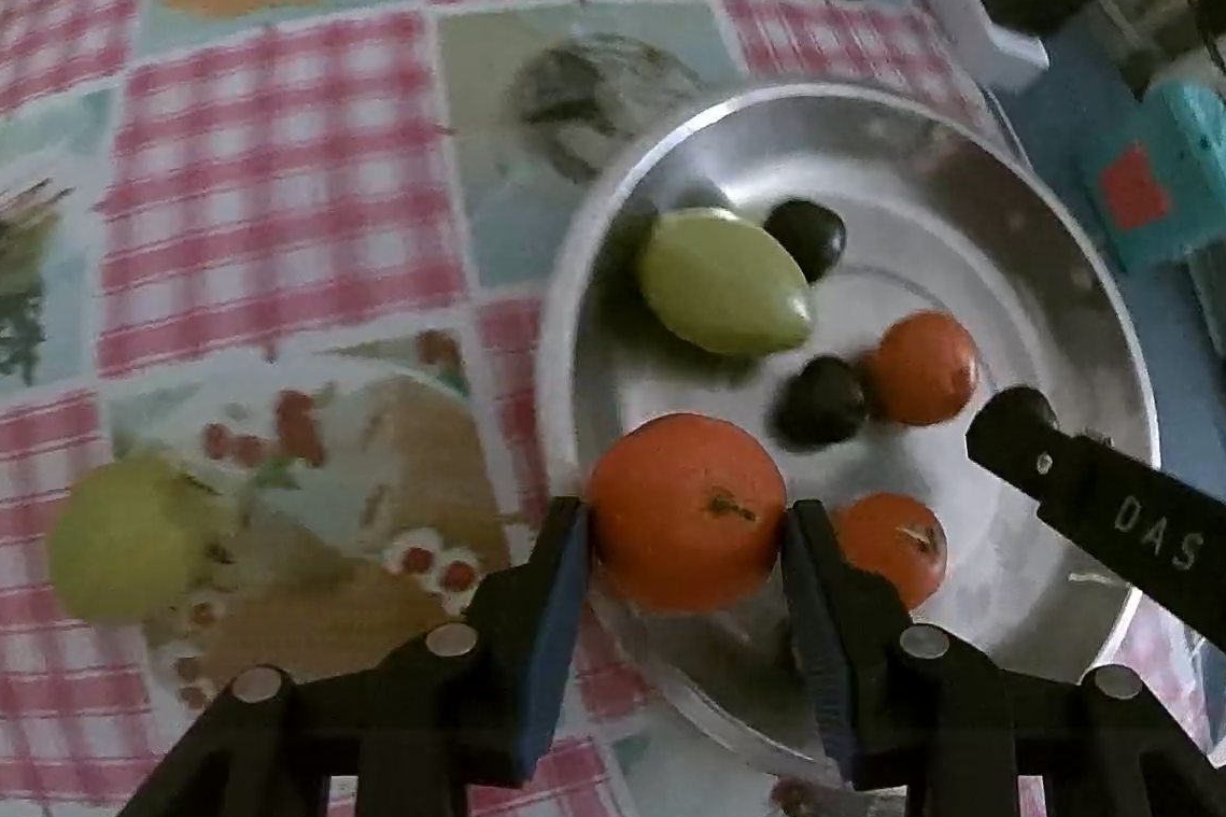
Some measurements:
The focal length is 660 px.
**Question:** If each half of the frame held a separate inventory, which half's inventory, left or right, would contain the steel bowl at 950,227?
**Answer:** right

**Question:** Tearing strips off a print of this image starting at its bottom, which of the green mango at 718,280 or the orange at 688,498 is torn away first?
**Answer:** the orange

**Question:** Suppose the image is cut in two down the middle and only the right piece is saved. Is the part of the steel bowl at 950,227 in the saved piece?
**Answer:** yes

